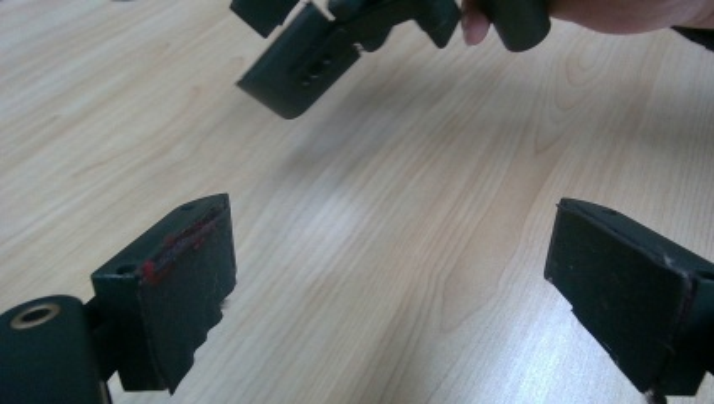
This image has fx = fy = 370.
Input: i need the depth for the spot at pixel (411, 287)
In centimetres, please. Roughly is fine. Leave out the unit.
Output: 18
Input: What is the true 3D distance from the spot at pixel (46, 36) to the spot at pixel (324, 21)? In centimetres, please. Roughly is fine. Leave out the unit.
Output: 32
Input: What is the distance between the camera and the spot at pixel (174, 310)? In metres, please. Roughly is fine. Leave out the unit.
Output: 0.07
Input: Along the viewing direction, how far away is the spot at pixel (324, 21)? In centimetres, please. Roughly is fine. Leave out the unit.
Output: 12
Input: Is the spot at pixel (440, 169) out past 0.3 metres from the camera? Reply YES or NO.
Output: NO
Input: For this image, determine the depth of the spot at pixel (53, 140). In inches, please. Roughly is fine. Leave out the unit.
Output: 9
